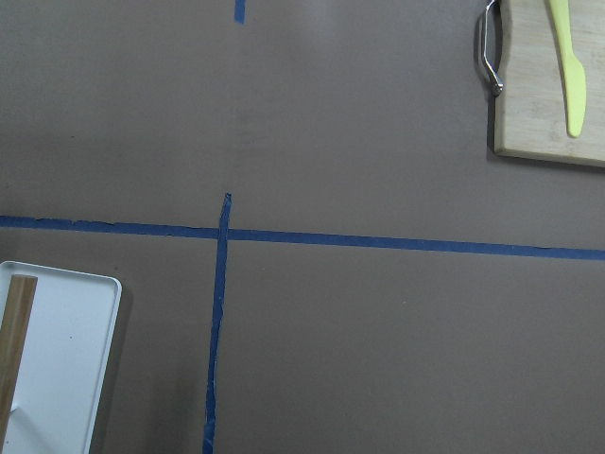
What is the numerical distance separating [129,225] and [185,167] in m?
0.072

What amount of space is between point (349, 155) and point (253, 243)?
0.123 m

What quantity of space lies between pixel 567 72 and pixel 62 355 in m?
0.535

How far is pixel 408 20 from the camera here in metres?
0.438

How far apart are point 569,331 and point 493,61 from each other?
10.66 inches

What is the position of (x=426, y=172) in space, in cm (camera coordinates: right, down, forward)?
(11.9, -5.5, 42.2)

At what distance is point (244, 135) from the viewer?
414mm

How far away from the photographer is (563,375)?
1.340 feet

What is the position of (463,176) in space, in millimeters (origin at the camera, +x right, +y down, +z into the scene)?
(155, -51, 424)

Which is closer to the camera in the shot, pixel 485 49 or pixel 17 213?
pixel 17 213

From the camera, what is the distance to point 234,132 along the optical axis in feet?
1.359

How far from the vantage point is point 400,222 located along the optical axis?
41.5cm

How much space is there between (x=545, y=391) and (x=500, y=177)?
0.669 ft

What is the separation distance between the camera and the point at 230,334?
1.290ft

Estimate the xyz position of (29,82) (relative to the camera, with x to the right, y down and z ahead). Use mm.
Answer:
(-254, -136, 407)

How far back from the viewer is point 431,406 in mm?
398

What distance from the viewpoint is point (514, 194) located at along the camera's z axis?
0.425 m

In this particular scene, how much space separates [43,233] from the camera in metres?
0.392

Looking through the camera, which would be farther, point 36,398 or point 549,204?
point 549,204

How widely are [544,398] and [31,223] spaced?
49.4 cm

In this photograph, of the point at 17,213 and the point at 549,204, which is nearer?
the point at 17,213
